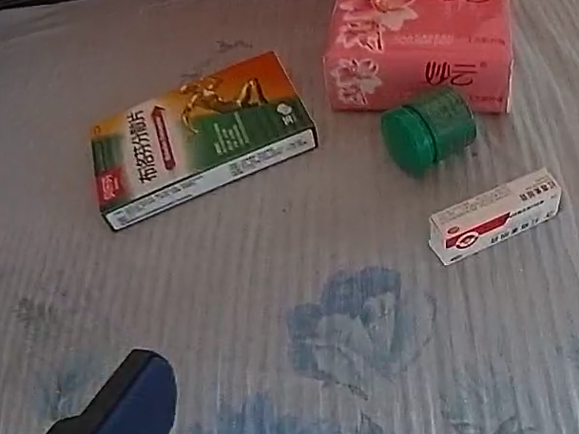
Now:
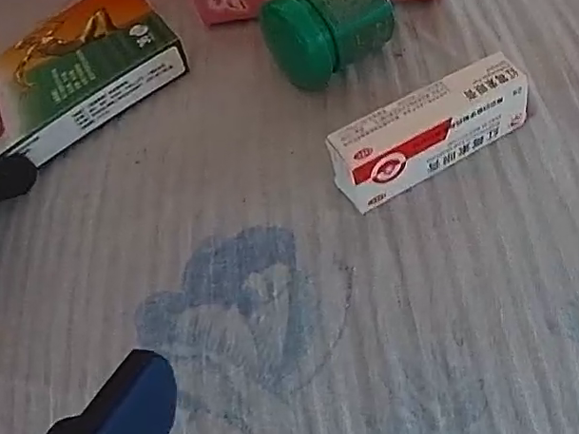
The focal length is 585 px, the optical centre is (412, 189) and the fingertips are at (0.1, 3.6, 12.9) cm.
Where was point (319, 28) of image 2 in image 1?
[425, 134]
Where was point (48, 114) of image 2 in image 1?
[210, 161]
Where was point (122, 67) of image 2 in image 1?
[270, 137]
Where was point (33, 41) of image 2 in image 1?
[196, 90]
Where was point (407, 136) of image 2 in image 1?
[481, 221]
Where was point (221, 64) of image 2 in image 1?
[345, 142]
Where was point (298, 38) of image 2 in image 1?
[410, 140]
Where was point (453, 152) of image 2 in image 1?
[508, 232]
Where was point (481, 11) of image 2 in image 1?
[535, 126]
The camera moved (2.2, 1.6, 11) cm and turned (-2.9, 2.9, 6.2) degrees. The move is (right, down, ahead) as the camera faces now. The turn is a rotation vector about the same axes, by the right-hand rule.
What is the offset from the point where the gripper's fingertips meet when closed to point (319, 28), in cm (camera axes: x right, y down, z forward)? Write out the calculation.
Same point in image 1: (425, 134)
Lens distortion: too large to triangulate
Estimated depth: about 21.0 cm
Right of the camera: about -3.5 cm
Down from the camera: about -6.0 cm
Offset = (right, down, depth) - fingertips = (-3.5, -6.0, 21.0) - (0.1, 3.6, 12.9) = (-3.6, -9.6, 8.1) cm
Between the fingers? no
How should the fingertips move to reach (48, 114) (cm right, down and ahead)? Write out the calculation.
Same point in image 1: (210, 161)
Lens distortion: too large to triangulate
Estimated depth: about 21.6 cm
Right of the camera: about -15.8 cm
Down from the camera: about -3.3 cm
Offset = (right, down, depth) - fingertips = (-15.8, -3.3, 21.6) - (0.1, 3.6, 12.9) = (-15.9, -6.9, 8.7) cm
Between the fingers? no
